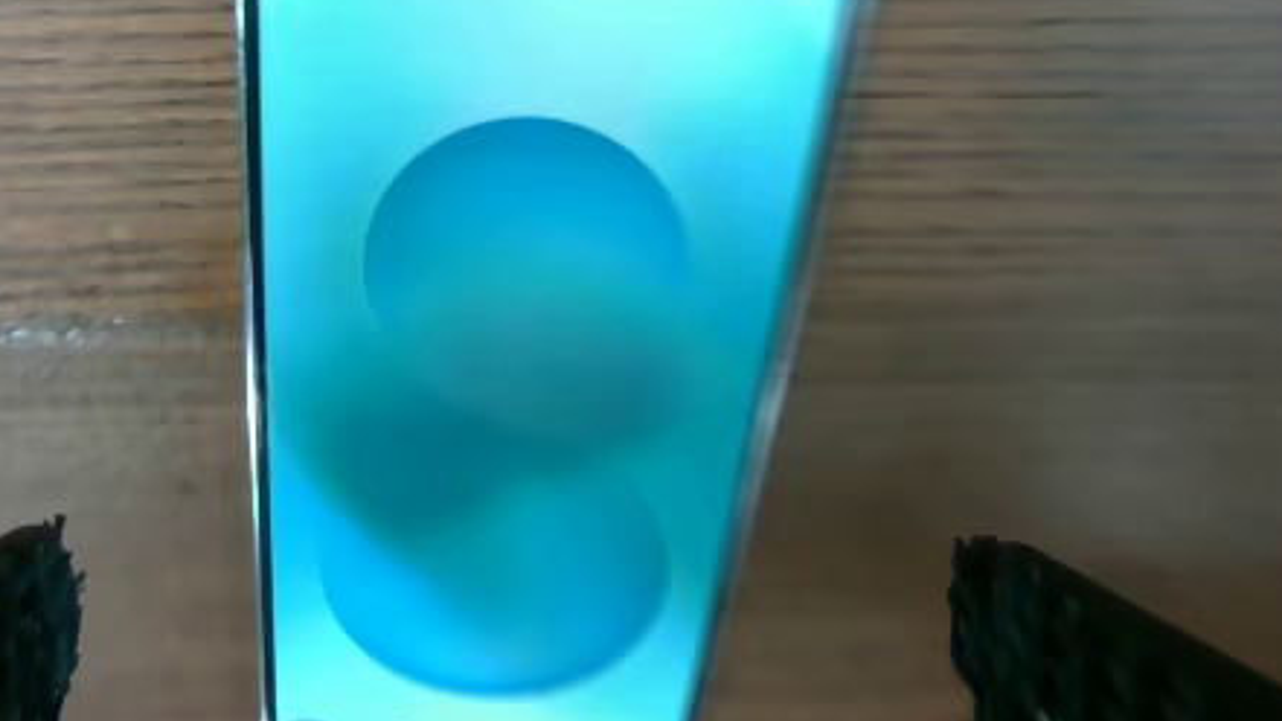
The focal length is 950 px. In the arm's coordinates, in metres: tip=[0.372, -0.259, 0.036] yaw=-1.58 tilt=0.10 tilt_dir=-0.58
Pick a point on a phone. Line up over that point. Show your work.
Phone: pixel (547, 59)
Where the gripper would land: (513, 405)
Error right in the picture ≈ 0.004 m
Error up in the picture ≈ 0.047 m
Picture right, in the arm's axes = (cos(yaw), sin(yaw)) = (cos(-1.58), sin(-1.58)) = (-0.009, -1.000)
Picture up, in the arm's axes = (-sin(yaw), cos(yaw)) = (1.000, -0.009)
Move = error right * picture right + error up * picture up = 0.004 * (-0.009, -1.000) + 0.047 * (1.000, -0.009) = (0.047, -0.004) m
Goal = tip + move = (0.372, -0.259) + (0.047, -0.004) = (0.419, -0.263) m
Distance to move = sqrt(0.047^2 + (-0.004)^2) = 0.047 m
Lined up to begin with (within 0.02 m)? 0.047 >= 0.02, so no
